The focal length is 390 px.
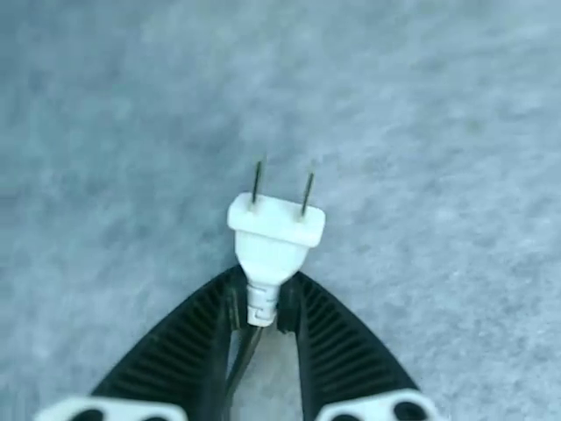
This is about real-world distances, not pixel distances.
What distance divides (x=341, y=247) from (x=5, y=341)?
16.7cm

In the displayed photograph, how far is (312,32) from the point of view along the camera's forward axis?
0.19m

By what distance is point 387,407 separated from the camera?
75mm

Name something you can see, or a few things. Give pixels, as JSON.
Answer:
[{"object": "white plug", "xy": [273, 231]}]

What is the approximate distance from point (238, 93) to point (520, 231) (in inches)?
5.35

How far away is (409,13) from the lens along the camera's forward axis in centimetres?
17.4

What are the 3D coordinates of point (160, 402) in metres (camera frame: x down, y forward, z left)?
(0.037, 0.078, 0.025)

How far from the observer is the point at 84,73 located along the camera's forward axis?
20.7 cm

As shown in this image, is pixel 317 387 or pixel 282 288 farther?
pixel 282 288

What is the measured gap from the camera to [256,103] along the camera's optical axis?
0.619 ft

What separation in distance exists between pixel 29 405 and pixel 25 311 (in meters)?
0.04

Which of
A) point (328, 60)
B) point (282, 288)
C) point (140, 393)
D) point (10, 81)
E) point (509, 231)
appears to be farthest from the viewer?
point (10, 81)

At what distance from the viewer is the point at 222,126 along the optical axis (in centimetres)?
19.1

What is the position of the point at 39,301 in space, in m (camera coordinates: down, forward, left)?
(0.044, 0.192, 0.121)

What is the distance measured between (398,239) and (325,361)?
86 mm

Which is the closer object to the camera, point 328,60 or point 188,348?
point 188,348

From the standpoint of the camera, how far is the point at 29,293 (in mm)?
193

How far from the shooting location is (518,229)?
0.502 ft
